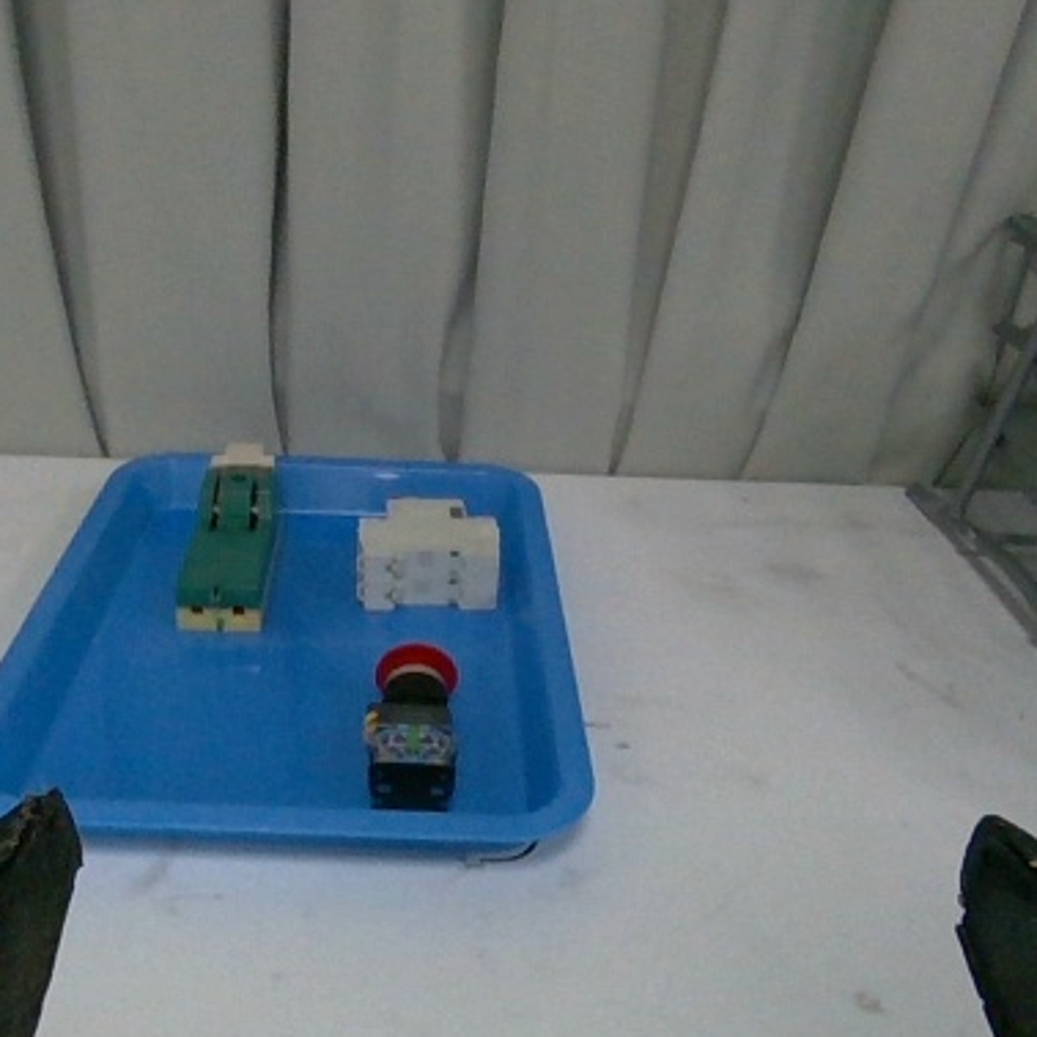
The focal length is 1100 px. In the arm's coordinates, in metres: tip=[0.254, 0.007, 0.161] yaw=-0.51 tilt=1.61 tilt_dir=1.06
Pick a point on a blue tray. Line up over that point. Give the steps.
Blue tray: at (174, 736)
Spot straight below the gripper: below the picture
Offset right in the picture: about -0.104 m
Offset up in the picture: about 0.333 m
Picture right, in the arm's axes = (cos(yaw), sin(yaw)) = (cos(-0.51), sin(-0.51)) = (0.873, -0.488)
Picture up, in the arm's axes = (-sin(yaw), cos(yaw)) = (0.488, 0.873)
Move = offset right * picture right + offset up * picture up = -0.104 * (0.873, -0.488) + 0.333 * (0.488, 0.873) = (0.072, 0.341) m
Target = tip + move = (0.254, 0.007) + (0.072, 0.341) = (0.326, 0.348) m
Distance to move = sqrt(0.072^2 + 0.341^2) = 0.349 m
Already lined up (within 0.02 m)? 0.349 >= 0.02, so no
